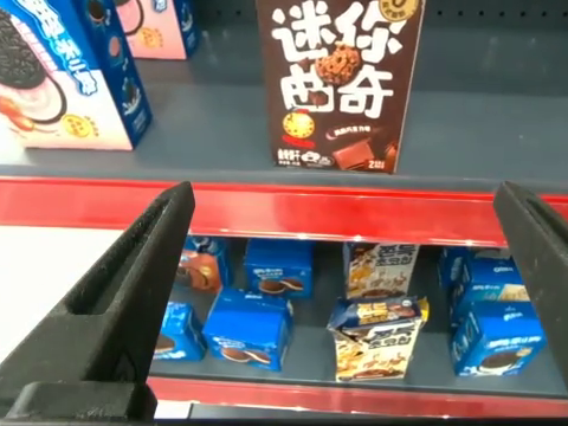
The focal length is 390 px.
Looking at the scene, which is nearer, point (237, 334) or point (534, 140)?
point (534, 140)

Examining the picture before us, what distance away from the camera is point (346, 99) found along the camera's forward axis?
0.772 ft

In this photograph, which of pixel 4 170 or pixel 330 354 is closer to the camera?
pixel 4 170

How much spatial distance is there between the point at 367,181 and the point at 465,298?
382mm

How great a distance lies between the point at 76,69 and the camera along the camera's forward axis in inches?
10.69

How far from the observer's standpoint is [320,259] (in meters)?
0.71

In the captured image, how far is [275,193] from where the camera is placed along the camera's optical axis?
0.28 metres

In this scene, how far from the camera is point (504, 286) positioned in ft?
1.73

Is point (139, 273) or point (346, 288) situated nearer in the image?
point (139, 273)

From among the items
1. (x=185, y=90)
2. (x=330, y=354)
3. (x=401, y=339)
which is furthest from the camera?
(x=330, y=354)

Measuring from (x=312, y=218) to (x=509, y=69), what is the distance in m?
0.28

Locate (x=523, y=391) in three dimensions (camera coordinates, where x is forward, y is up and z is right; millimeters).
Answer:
(543, -264, 355)

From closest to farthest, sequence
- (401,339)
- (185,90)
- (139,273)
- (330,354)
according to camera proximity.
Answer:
1. (139,273)
2. (185,90)
3. (401,339)
4. (330,354)

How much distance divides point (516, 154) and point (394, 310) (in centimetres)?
26.5

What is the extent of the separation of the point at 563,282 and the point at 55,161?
33.6cm

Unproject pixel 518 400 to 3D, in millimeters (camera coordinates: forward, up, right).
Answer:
(540, -276, 346)

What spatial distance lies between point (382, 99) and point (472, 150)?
0.10m

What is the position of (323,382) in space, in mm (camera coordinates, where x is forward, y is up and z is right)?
(575, -255, 60)

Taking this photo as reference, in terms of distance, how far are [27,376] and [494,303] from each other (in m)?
0.55

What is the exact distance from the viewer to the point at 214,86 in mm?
378

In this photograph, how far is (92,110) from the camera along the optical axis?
29.4 cm

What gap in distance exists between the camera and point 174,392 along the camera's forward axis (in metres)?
0.62

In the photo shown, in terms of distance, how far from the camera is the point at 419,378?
1.863 ft
